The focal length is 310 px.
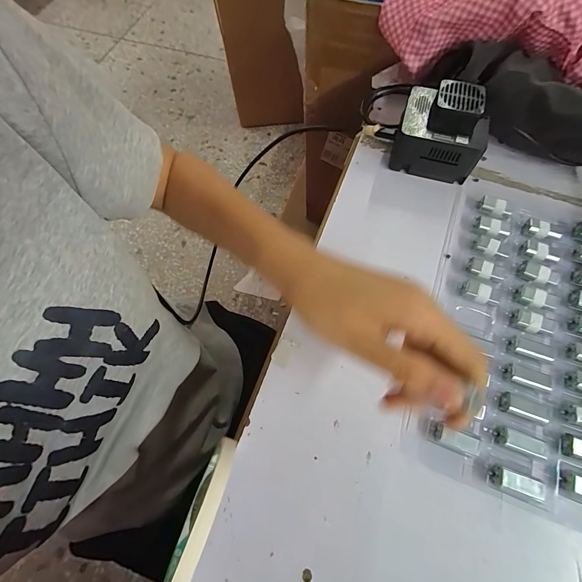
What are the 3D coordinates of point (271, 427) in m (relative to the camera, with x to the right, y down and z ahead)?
(-0.014, 0.102, 0.234)

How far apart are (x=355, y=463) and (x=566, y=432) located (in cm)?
15.1

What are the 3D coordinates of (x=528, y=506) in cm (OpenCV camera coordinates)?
(15.4, 14.0, 20.4)

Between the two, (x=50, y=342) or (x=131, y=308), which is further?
(x=131, y=308)

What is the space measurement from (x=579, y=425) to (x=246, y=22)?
53.94 inches

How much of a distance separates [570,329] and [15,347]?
1.239ft

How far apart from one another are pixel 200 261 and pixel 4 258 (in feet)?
3.343

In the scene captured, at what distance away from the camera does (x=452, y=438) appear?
218 millimetres

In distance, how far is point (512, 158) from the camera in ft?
1.094

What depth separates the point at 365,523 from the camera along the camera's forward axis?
0.686 feet

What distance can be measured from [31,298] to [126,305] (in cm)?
5.3

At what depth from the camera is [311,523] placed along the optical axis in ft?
0.690

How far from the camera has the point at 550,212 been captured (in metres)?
0.296

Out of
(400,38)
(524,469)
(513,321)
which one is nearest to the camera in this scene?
(524,469)

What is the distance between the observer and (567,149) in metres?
0.299

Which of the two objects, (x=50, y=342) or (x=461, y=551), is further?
(x=461, y=551)

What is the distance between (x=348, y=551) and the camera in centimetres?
20.3

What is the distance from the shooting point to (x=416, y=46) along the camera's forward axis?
1.104 feet

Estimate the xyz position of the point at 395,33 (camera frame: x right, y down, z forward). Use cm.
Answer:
(11.4, -28.0, 34.1)

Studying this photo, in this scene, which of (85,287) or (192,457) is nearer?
(85,287)

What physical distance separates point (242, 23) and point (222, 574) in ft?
4.644

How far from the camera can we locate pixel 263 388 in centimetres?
24.6

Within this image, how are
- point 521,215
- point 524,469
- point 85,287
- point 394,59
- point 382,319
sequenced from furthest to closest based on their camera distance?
1. point 394,59
2. point 521,215
3. point 524,469
4. point 85,287
5. point 382,319
